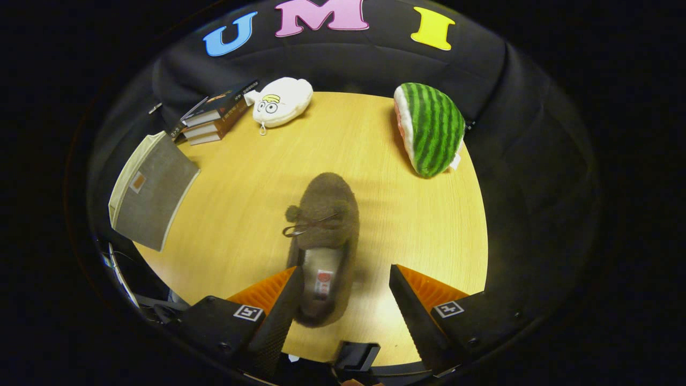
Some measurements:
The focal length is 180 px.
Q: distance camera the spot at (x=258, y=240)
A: 254 millimetres
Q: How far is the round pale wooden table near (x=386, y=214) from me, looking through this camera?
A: 276 millimetres
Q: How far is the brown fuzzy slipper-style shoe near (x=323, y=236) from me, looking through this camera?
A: 190 millimetres
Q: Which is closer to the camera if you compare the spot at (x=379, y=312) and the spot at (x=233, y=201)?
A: The spot at (x=379, y=312)
